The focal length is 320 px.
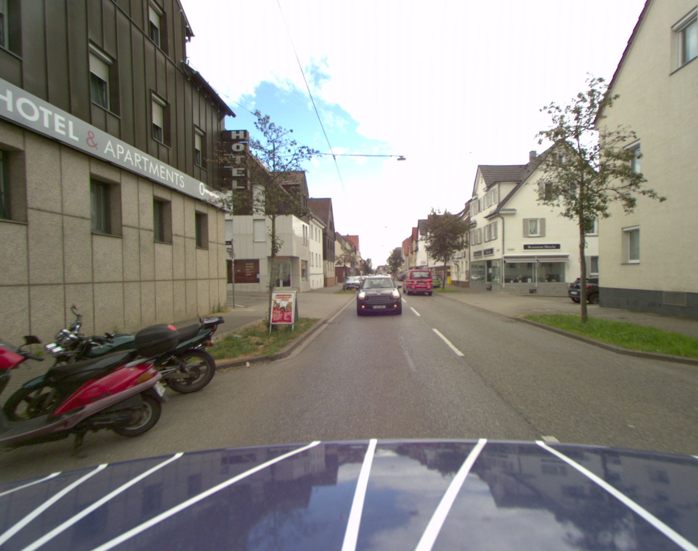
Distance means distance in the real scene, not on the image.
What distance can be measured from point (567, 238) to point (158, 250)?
25836 mm

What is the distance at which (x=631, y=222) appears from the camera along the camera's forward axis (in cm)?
1092

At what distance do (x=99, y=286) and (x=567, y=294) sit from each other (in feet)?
80.3

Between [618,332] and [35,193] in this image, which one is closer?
[35,193]

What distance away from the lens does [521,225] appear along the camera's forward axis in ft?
77.1

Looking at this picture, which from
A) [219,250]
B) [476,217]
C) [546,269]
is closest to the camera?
[219,250]

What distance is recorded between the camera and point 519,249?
23.6 metres

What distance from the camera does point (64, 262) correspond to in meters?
7.14

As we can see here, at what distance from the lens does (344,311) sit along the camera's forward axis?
15.4 meters

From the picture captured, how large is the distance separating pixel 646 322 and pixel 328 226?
35.8 metres

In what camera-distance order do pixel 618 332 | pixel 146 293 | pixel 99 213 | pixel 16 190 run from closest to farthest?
pixel 16 190 < pixel 618 332 < pixel 99 213 < pixel 146 293

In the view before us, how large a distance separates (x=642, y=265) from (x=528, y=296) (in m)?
8.25

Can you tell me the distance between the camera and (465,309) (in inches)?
547

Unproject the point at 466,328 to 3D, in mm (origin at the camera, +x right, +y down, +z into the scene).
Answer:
(3436, 1545, 9113)

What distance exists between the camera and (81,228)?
7.51 m

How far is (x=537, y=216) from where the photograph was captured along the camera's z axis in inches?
924

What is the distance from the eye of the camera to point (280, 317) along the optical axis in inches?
344

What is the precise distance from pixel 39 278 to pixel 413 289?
62.1 feet

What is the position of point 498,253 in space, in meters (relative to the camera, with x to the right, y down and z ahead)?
(11.84, -1.69, 24.53)

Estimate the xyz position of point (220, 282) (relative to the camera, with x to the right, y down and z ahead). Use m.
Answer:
(-5.12, 0.31, 13.60)

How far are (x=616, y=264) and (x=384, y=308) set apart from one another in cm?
912

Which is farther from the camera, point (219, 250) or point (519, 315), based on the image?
point (219, 250)

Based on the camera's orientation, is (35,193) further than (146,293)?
No
